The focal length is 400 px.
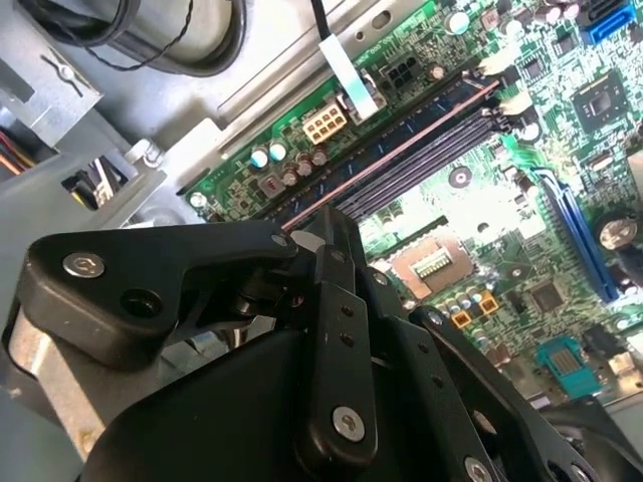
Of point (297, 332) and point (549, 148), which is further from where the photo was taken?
point (549, 148)

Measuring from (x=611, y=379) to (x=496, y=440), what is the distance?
21.5cm

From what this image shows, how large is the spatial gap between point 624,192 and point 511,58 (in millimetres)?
110

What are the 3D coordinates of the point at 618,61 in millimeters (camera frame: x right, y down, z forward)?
(137, -83, 182)

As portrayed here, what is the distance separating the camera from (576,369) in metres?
0.246

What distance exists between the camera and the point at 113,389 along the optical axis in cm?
6.3

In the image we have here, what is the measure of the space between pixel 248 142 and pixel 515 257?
0.166 metres

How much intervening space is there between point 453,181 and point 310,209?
0.275ft

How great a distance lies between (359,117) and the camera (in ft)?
0.607

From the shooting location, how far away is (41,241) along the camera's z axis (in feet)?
0.226

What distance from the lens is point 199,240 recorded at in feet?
0.306

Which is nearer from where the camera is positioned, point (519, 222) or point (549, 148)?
point (549, 148)

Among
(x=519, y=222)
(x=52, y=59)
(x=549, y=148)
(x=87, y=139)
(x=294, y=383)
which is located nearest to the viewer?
(x=294, y=383)

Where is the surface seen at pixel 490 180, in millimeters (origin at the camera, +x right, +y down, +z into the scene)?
(90, -32, 210)

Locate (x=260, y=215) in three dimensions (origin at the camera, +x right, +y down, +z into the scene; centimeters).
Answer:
(-3.2, -1.3, 21.3)

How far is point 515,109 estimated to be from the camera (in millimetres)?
174

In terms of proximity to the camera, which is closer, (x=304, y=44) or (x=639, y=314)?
(x=304, y=44)

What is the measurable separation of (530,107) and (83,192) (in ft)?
0.680

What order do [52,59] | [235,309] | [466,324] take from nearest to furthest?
1. [235,309]
2. [52,59]
3. [466,324]

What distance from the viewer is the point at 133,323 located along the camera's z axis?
6.4 centimetres

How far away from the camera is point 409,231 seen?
0.224m

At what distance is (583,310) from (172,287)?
0.270 meters

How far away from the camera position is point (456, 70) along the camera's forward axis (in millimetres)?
181
